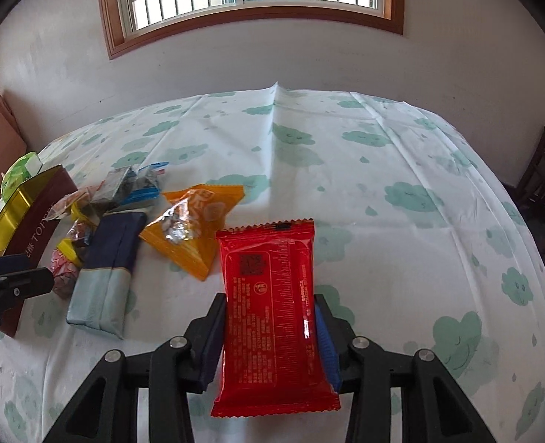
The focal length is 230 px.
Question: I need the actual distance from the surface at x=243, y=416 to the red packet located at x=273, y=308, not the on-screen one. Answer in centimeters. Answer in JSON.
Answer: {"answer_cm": 5.6}

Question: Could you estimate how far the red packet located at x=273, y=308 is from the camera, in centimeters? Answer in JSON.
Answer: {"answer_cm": 10.6}

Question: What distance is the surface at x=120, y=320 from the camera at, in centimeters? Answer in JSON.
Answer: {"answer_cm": 11.8}

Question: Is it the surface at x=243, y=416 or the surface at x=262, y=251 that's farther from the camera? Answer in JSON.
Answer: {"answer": "surface at x=262, y=251"}

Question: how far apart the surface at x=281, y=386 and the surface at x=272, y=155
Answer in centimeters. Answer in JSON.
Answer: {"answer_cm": 21.8}

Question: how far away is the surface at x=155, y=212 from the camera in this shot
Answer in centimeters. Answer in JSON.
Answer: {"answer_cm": 19.7}

